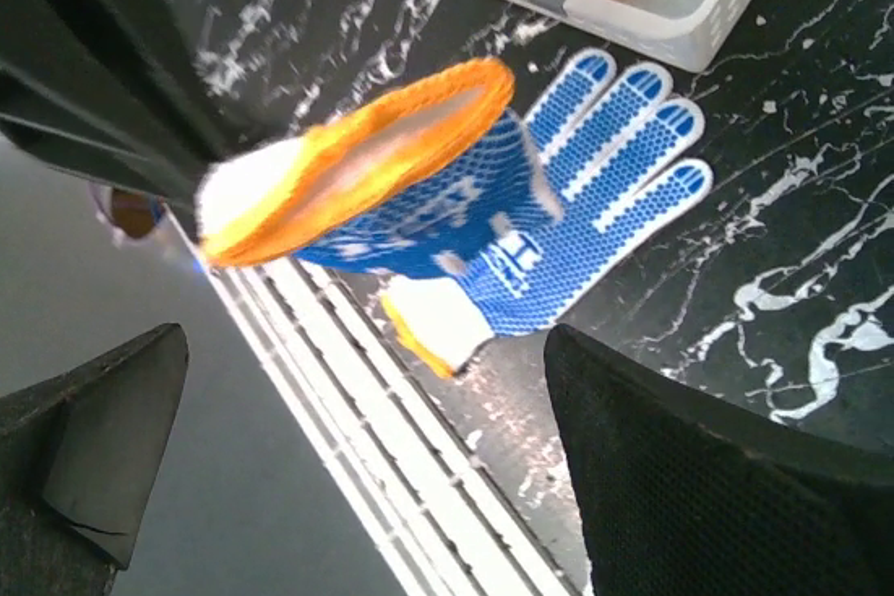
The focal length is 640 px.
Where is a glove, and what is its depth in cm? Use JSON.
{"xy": [607, 156], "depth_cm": 36.9}
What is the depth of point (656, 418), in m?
0.089
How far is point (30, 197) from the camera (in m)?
0.689
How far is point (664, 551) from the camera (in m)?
0.087
